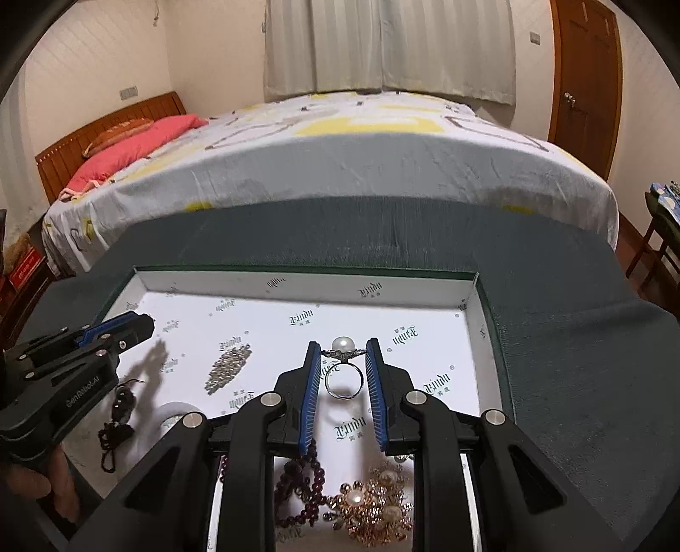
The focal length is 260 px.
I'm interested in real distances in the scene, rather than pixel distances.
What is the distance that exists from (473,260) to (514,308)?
74 millimetres

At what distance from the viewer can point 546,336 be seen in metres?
0.160

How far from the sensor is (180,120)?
3.481ft

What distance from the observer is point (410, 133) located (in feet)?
1.082

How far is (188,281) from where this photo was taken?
215 millimetres

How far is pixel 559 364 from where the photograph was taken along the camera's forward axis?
0.141 metres

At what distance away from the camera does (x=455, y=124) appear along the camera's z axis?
0.424 meters

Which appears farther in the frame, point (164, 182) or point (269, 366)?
point (164, 182)

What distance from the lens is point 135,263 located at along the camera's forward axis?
0.294 meters

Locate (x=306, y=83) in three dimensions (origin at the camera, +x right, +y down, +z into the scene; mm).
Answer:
(-242, -1326, 1324)

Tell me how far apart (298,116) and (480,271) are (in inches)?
25.77

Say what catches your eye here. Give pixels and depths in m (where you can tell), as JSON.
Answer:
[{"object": "bed", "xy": [340, 140], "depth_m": 0.350}, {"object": "wooden door", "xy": [585, 81]}]

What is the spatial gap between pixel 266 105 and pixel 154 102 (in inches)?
39.11

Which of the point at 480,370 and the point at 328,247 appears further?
the point at 328,247

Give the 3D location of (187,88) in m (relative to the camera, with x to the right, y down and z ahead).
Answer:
(-1.259, -1.594, 1.361)

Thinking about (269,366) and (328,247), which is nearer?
(269,366)

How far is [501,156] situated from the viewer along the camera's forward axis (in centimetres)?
30.8

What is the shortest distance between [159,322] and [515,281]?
342 millimetres
